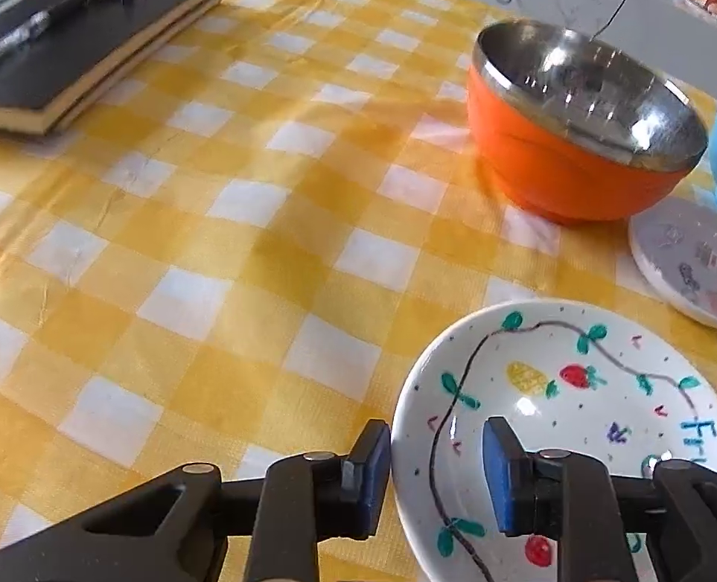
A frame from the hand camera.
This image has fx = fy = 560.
how far apart the spot at [143, 351] and the pen near [16, 37]
~9in

Of the orange bowl near [574, 138] and the black notebook near [61, 48], which has the smaller depth?
the orange bowl

What's the distance between the spot at [524, 263] and the small white sticker plate near [703, 263]?
~5in

Is the spot at [524, 263] farther from the camera than the spot at [141, 435], or is it the other way around?
the spot at [524, 263]

Which one's nearer, the pen near [16, 37] or the yellow checked tablecloth near [181, 219]?
the yellow checked tablecloth

Estimate the distance from the camera to the spot at [631, 423].
~7in

Determine whether the spot at [141, 22] is located at a distance greater than 30in from the camera.
nope

whats closer to the camera the spot at [143, 351] or the small white sticker plate near [703, 263]
the spot at [143, 351]

